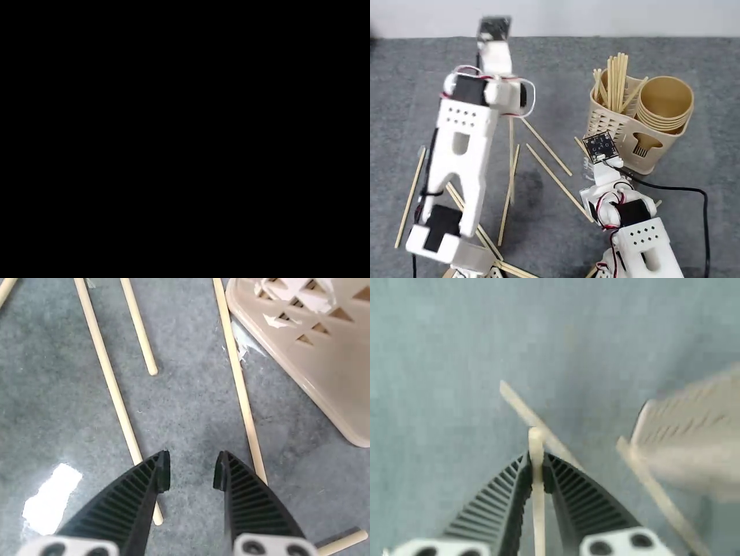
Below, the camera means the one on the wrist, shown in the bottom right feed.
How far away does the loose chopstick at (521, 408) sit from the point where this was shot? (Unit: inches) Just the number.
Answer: 11.2
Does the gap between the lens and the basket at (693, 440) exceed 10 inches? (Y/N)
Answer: N.
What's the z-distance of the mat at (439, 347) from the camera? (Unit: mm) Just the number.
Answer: 279
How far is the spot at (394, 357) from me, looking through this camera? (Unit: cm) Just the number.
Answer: 27.3
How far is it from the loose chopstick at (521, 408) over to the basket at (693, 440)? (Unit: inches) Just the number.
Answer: 6.6
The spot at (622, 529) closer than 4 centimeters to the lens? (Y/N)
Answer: N.
